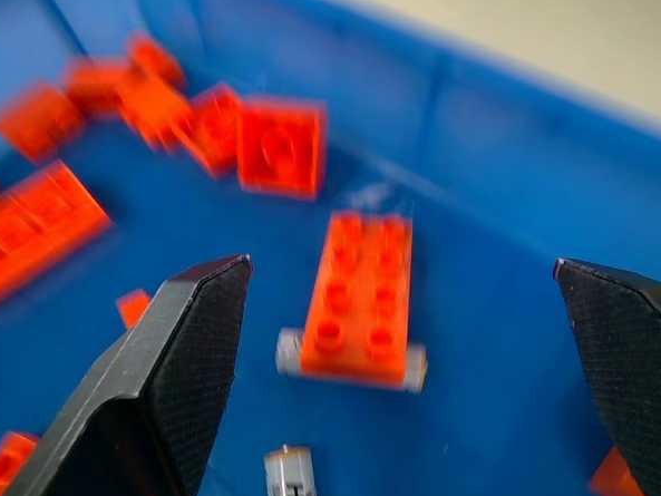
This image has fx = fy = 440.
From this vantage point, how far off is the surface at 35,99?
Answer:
around 0.214 meters
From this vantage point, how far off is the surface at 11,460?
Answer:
around 0.133 meters
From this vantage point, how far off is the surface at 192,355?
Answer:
around 0.070 meters
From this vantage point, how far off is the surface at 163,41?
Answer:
around 0.231 meters
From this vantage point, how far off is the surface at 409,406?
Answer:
around 0.146 meters
